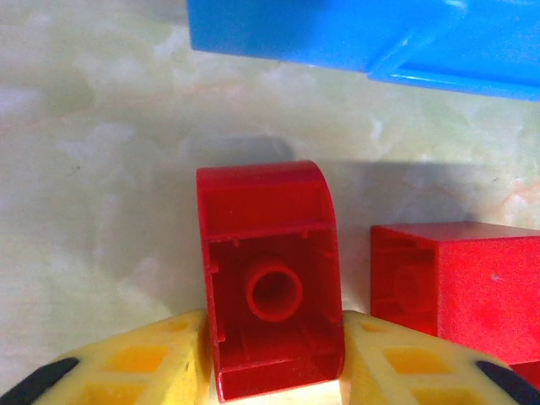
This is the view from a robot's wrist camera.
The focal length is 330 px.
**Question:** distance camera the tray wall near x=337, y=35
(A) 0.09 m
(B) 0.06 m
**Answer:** B

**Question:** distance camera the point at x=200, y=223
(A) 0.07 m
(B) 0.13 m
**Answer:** A

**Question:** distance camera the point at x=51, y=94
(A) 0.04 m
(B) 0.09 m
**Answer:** B

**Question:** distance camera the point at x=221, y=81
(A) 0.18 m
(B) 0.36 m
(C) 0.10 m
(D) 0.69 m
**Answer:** C

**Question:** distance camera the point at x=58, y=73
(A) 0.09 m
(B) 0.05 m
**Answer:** A

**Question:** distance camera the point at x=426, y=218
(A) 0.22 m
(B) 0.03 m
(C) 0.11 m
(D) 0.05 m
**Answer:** C

